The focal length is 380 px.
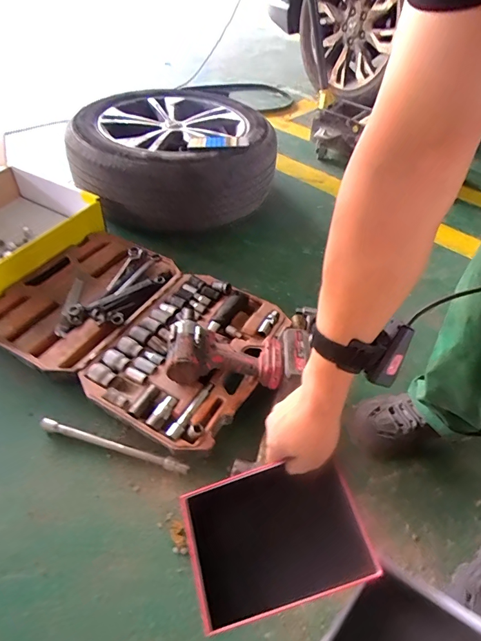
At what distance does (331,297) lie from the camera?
35.0 centimetres

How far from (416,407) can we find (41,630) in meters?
0.650

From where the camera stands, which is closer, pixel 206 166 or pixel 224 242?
pixel 206 166

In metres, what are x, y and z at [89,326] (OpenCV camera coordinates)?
(-0.306, 0.012, 0.773)

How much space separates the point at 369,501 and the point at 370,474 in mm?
45

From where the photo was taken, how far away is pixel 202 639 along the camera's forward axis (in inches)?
19.67

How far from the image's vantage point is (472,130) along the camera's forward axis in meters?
0.265

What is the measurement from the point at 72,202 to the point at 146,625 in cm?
106.5

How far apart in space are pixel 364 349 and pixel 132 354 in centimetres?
50.6

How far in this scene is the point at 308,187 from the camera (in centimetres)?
135.0

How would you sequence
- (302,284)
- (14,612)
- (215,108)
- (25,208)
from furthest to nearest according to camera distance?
(215,108)
(25,208)
(302,284)
(14,612)

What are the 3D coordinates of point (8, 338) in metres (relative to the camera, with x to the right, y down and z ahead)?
(-0.460, 0.036, 0.752)

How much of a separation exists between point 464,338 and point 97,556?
607 millimetres

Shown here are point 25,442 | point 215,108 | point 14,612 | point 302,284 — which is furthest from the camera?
point 215,108

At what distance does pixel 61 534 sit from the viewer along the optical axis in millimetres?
573

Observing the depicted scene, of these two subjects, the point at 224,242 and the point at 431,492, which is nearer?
the point at 431,492

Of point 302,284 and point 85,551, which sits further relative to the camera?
point 302,284

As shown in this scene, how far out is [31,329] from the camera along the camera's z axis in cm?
77.0

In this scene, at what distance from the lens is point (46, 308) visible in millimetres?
807

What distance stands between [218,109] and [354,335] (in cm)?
112.1

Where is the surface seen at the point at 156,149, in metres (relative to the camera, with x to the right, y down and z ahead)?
(-0.220, -0.447, 0.996)

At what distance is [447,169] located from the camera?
281 mm

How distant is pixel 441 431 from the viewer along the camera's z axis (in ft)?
2.159
